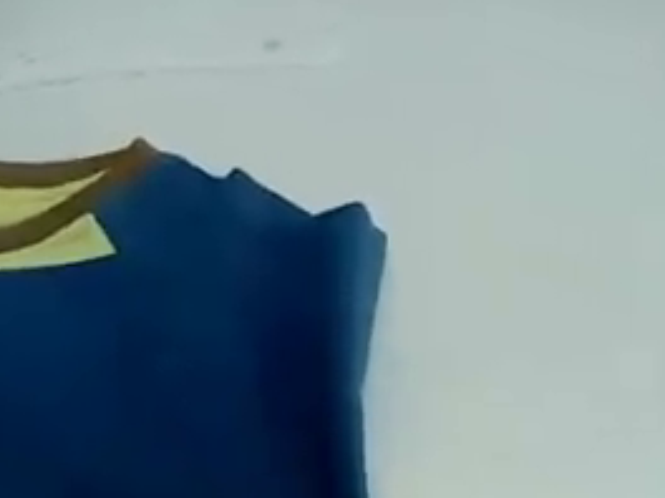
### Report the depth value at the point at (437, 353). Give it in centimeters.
15.9 cm

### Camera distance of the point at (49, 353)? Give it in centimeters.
15.2 cm

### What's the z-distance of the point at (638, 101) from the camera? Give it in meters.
0.291 m

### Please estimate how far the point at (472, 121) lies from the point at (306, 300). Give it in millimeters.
150 mm

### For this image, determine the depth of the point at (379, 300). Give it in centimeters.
17.4 cm

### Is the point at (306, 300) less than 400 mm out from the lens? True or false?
True

